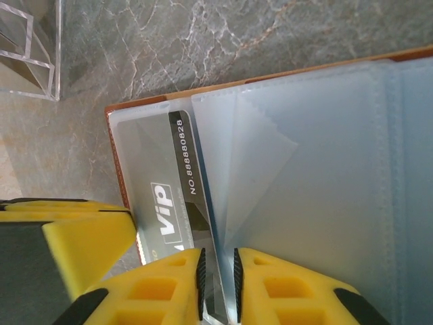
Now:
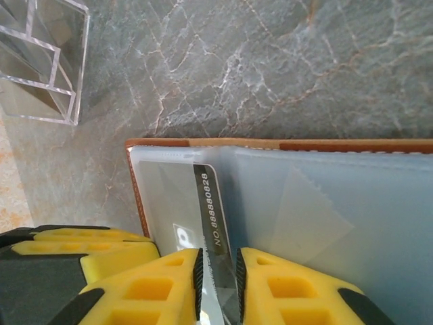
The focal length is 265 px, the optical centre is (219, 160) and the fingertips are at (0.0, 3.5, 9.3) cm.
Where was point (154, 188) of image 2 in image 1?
[132, 148]
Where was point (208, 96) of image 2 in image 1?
[176, 50]
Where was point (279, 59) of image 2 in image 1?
[240, 0]
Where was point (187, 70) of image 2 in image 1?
[156, 26]
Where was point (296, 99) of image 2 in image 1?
[258, 40]
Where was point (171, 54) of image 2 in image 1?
[140, 10]
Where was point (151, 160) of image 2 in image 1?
[129, 118]
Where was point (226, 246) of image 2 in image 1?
[202, 195]
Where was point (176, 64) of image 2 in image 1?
[145, 21]
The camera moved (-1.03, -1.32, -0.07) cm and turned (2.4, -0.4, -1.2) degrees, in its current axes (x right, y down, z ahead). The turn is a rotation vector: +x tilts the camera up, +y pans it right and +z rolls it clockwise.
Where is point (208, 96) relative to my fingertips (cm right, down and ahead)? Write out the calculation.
In image 1: (176, 50)
Lens distortion: small
Without the rotation = (176, 50) rotated by (-2.4, 0.4, 1.2) degrees = (181, 62)
Shift in y = 62 - 96 = -34 px
Pixels from centre = 62 - 160 = -98 px
Depth = (focal length * move down - pixels from centre * move ahead) / shift = (265 * (-1.32) - (-98) * (-0.07)) / (-34) = (-349.8 - 6.86) / (-34) = -356.66 / (-34) = 10.5 cm
Right of the camera = (x - centre x) * depth / focal length = (208 - 219) * 10.5 / 265 = -0.4 cm
Down from the camera = (y - centre y) * depth / focal length = (96 - 160) * 10.5 / 265 = -2.5 cm
From the fingertips = (right, down, depth) - fingertips = (-0.4, -2.5, 10.5) - (0.0, 3.5, 9.3) = (-0.4, -6.0, 1.2) cm
Between the fingers? no
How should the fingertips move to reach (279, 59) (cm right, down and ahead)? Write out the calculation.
In image 1: (240, 0)
Lens distortion: small
Without the rotation = (240, 0) rotated by (-2.4, 0.4, 1.2) degrees = (244, 15)
Shift in y = 15 - 59 = -44 px
Pixels from centre = 15 - 160 = -145 px
Depth = (focal length * move down - pixels from centre * move ahead) / shift = (265 * (-1.32) - (-145) * (-0.07)) / (-44) = (-349.8 - 10.15) / (-44) = -359.95 / (-44) = 8.2 cm
Right of the camera = (x - centre x) * depth / focal length = (279 - 219) * 8.2 / 265 = 1.9 cm
Down from the camera = (y - centre y) * depth / focal length = (59 - 160) * 8.2 / 265 = -3.1 cm
From the fingertips = (right, down, depth) - fingertips = (1.9, -3.1, 8.2) - (0.0, 3.5, 9.3) = (1.9, -6.6, -1.1) cm
Between the fingers? no
